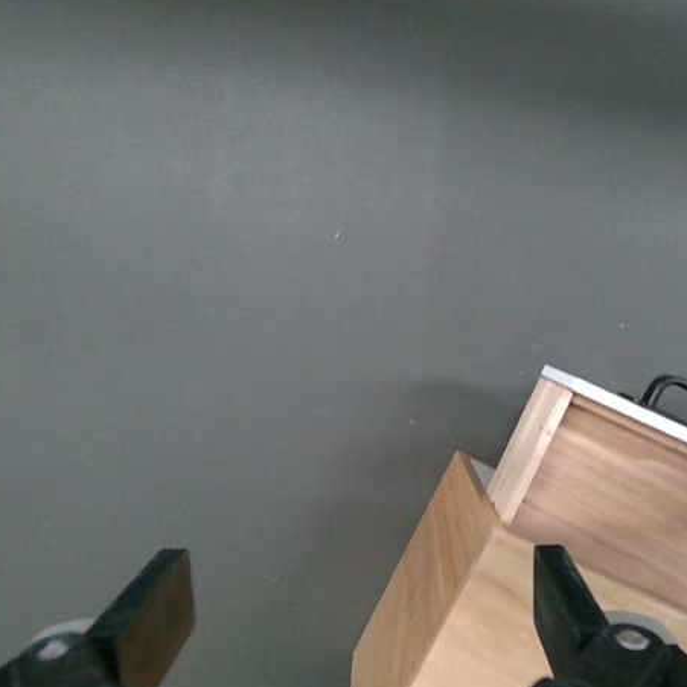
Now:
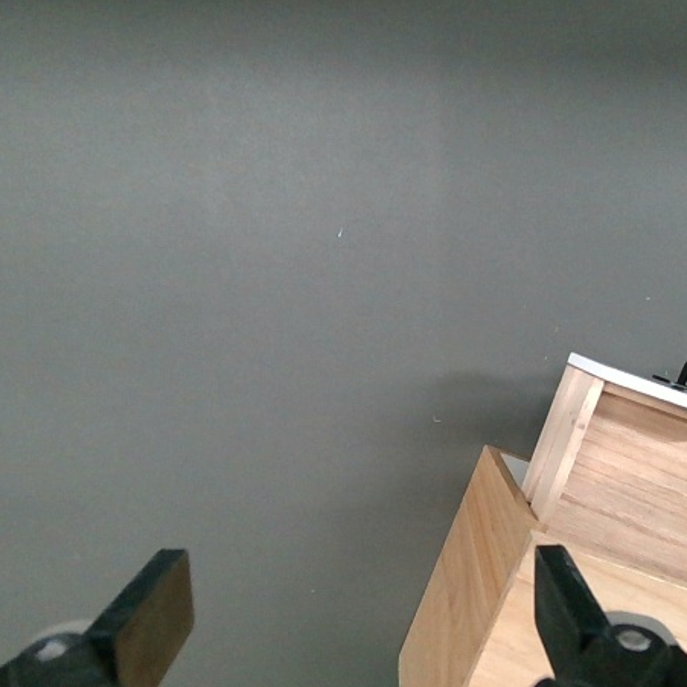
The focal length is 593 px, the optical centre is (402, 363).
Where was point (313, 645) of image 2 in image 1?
[271, 632]
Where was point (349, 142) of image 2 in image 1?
[354, 149]
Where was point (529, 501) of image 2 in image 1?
[493, 503]
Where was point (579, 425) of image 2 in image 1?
[546, 432]
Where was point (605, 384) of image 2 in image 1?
[574, 396]
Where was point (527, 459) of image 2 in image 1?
[495, 465]
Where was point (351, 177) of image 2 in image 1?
[352, 182]
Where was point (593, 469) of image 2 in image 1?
[556, 478]
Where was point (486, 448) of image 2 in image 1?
[457, 453]
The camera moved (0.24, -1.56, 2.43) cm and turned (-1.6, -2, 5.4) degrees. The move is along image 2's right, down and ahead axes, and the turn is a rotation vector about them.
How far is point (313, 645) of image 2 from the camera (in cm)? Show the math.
In image 1: (271, 632)
Lens distortion: small
Without the rotation = (271, 632) rotated by (1.6, 2, -5.4) degrees = (319, 621)
Disparity in y = 621 − 645 = -24 px
Pixels from centre = 621 − 363 = 258 px
Depth = (focal length × move down − pixels from centre × move ahead) ÷ disparity = (593 × (-1.56) − 258 × 2.43) ÷ (-24) = (-925.08 − 626.94) ÷ (-24) = -1552.02 ÷ (-24) = 64.7 cm
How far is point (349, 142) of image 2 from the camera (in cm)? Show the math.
In image 1: (354, 149)
Lens distortion: small
Without the rotation = (354, 149) rotated by (1.6, 2, -5.4) degrees = (354, 135)
Disparity in y = 135 − 142 = -7 px, too small to triangulate
Estimated depth ≈ 54.9 cm
